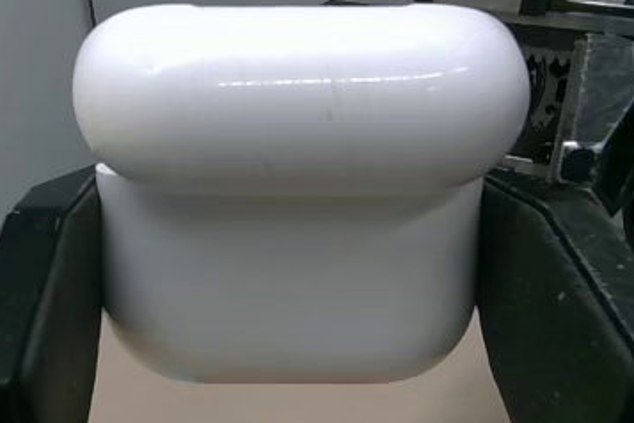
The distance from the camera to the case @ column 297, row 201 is 8.4 centimeters.
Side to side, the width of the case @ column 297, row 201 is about 4.7 centimeters.
